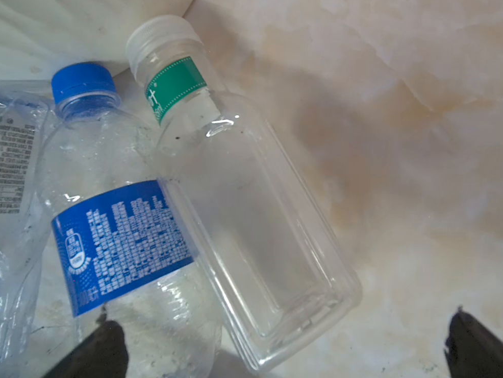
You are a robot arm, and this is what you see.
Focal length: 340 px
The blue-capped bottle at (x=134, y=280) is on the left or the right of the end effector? Left for the blue-capped bottle at (x=134, y=280).
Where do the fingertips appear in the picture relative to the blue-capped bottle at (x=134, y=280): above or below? The fingertips appear below the blue-capped bottle at (x=134, y=280) in the picture.
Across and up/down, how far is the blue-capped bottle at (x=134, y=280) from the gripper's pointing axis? Go 0.062 m left and 0.027 m down.
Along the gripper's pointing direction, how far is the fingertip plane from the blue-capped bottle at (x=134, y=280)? 0.043 m along the approach axis.
